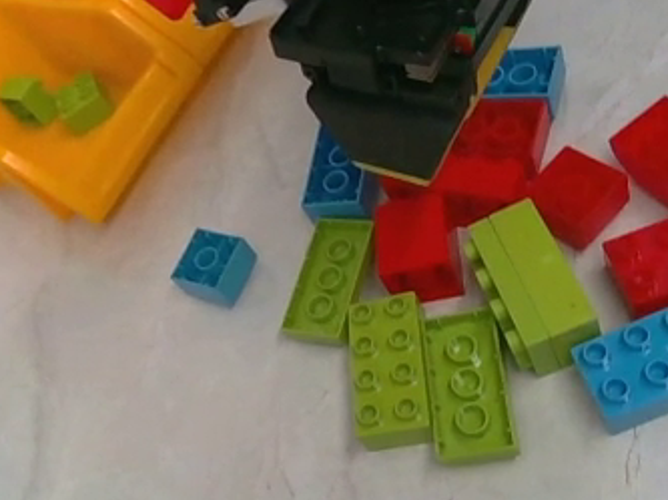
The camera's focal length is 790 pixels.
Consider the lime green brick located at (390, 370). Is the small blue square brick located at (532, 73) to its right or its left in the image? Right.
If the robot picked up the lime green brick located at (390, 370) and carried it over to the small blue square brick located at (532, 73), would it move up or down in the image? Up.
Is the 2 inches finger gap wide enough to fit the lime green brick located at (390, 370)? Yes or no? Yes.
